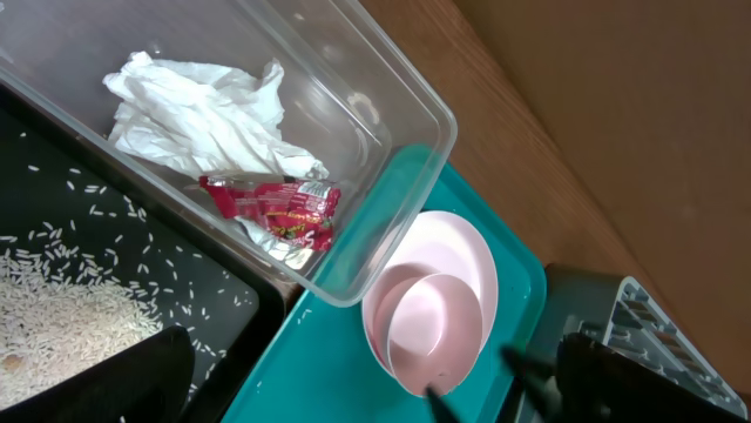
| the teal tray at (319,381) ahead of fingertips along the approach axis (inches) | 7.1 |
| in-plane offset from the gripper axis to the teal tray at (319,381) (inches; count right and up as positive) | [-2.1, -9.0] |
